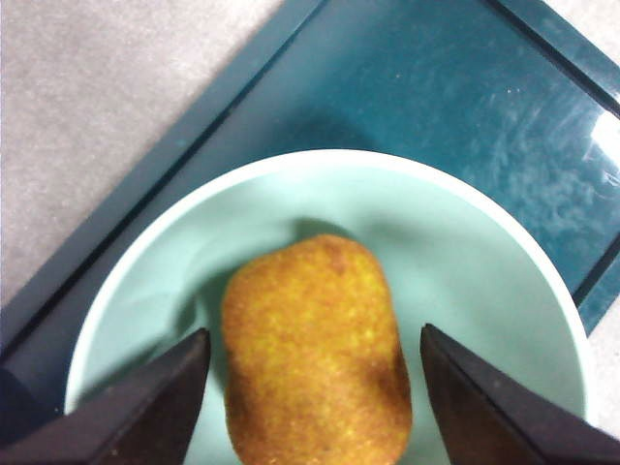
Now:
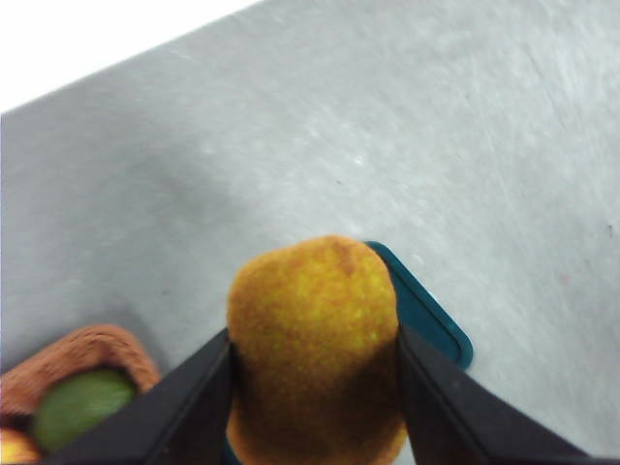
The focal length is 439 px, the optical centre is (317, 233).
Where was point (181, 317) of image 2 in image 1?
out of view
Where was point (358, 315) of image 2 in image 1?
moved
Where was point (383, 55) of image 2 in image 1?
out of view
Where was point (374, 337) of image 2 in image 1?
moved
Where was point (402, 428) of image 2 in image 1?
on the gripper
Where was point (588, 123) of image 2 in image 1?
out of view
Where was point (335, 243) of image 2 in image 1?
moved
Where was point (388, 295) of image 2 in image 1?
moved
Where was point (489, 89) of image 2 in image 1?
out of view
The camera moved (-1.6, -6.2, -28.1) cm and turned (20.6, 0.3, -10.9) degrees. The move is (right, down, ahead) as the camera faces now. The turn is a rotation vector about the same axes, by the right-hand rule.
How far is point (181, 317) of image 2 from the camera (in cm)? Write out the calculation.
Match in image 1: out of view, so can't triangulate
Estimated depth ≈ 43.4 cm
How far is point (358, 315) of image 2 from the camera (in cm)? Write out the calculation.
Match in image 1: it moved, so can't triangulate
Estimated depth ≈ 10.5 cm
